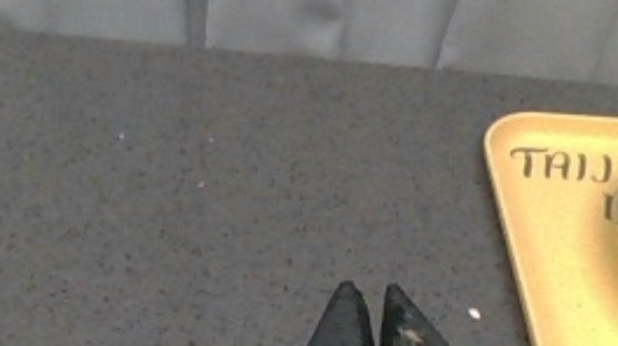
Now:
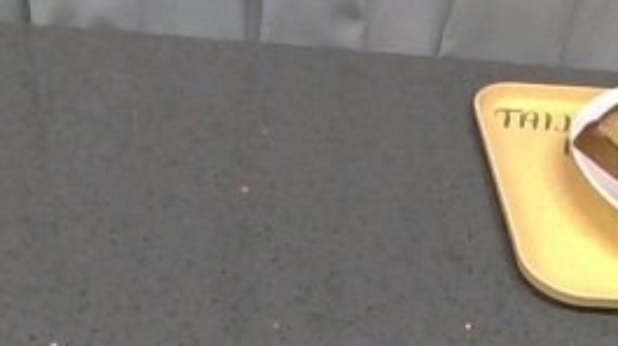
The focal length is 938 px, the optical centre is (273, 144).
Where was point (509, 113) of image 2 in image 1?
[530, 154]
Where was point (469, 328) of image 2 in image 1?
out of view
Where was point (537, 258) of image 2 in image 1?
out of view
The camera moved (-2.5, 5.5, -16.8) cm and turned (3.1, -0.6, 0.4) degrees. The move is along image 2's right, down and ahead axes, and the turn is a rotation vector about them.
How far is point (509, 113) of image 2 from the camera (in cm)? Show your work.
Match in image 1: (530, 154)
Lens distortion: small
Corrected for the turn = (530, 154) rotated by (-3.1, 0.6, -0.4) degrees = (541, 203)
Parallax in y = 203 - 113 = 90 px
Pixels from centre = 203 - 144 = 59 px
Depth = (focal length * move down - pixels from centre * move ahead) / parallax = (938 * 5.5 - 59 * (-16.8)) / 90 = (5159 - (-991.2)) / 90 = 6150.2 / 90 = 68.3 cm
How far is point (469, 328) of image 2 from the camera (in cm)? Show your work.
Match in image 1: out of view, so can't triangulate
Depth: about 48.5 cm
